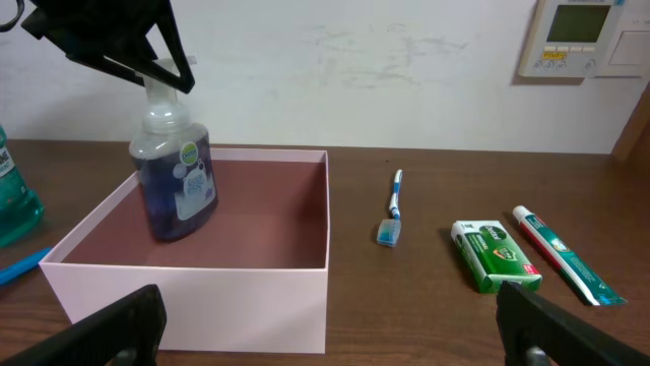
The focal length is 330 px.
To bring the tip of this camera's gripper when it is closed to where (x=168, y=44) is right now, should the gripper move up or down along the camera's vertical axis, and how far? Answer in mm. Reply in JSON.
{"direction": "up", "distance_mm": 149}

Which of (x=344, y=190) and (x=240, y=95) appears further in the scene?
(x=240, y=95)

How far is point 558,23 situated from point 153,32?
0.643 meters

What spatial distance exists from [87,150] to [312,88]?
1.374 ft

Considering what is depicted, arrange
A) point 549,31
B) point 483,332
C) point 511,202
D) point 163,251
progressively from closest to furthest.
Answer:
point 483,332, point 163,251, point 511,202, point 549,31

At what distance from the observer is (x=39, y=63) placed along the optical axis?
0.562 metres

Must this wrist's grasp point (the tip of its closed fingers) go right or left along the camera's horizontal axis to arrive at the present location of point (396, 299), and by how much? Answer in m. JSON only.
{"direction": "right", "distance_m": 0.070}

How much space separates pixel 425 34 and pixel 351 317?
0.456 meters

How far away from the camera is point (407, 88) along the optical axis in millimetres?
577

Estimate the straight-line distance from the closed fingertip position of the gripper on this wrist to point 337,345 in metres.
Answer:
0.198

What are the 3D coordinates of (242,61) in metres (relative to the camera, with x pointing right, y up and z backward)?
(-0.135, 0.204, -0.557)

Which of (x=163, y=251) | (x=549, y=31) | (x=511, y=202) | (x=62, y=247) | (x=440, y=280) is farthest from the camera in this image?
(x=549, y=31)

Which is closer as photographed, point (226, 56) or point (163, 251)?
point (163, 251)

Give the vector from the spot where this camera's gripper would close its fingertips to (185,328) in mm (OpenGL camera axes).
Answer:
(-100, -73, -146)

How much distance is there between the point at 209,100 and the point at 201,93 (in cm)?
1.8

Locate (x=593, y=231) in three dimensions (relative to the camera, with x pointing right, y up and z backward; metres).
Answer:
(0.342, -0.062, -0.411)

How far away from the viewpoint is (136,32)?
233 mm

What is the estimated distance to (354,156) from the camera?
59.2 cm

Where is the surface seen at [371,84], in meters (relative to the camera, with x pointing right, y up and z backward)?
(0.086, 0.169, -0.574)

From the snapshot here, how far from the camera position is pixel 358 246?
375 mm

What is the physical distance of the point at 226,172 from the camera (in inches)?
15.33

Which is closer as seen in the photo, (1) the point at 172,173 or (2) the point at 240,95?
(1) the point at 172,173

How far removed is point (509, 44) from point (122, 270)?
61.5 centimetres

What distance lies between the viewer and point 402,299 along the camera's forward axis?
31.0 centimetres

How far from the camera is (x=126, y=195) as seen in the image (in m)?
0.304

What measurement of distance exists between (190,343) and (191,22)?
483mm

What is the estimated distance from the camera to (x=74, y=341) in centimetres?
6.4
